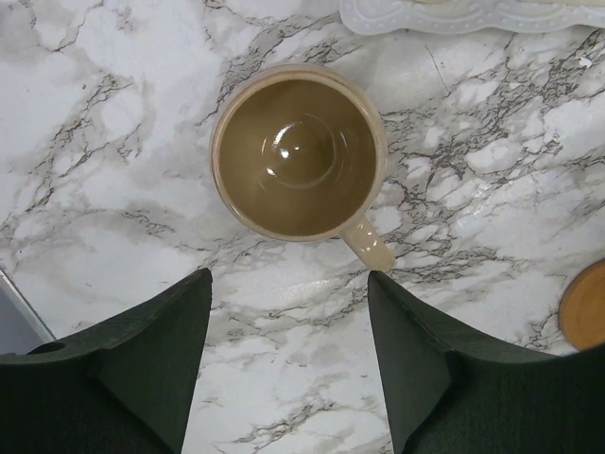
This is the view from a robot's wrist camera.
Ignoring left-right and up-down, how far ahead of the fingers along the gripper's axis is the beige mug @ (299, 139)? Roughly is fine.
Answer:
About 14 centimeters.
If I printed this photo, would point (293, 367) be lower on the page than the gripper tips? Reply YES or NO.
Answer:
YES.
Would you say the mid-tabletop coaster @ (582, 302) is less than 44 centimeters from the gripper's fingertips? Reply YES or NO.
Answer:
YES
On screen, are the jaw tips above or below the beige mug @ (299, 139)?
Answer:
Below.
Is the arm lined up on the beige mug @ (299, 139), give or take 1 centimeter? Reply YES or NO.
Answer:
NO
